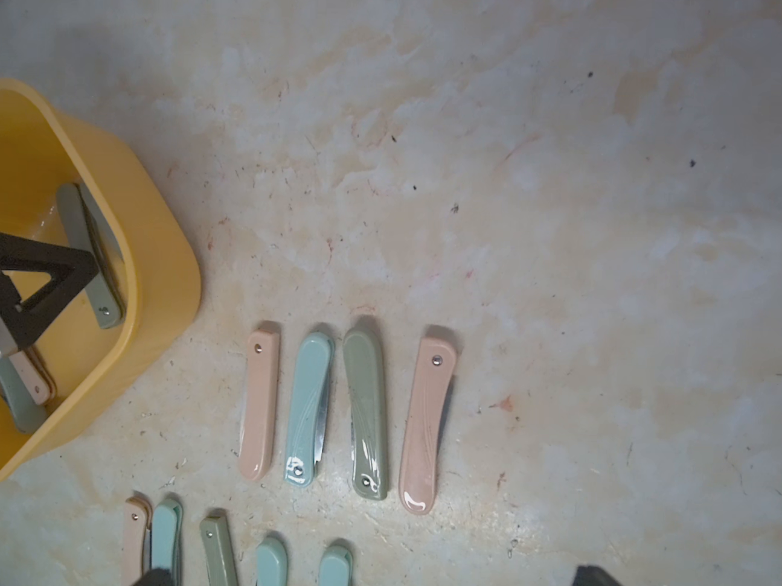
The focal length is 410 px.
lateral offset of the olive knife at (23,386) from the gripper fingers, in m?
left: 0.290 m

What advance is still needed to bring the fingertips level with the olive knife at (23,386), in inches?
approximately 8.5 in

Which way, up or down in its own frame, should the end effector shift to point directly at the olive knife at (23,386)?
down

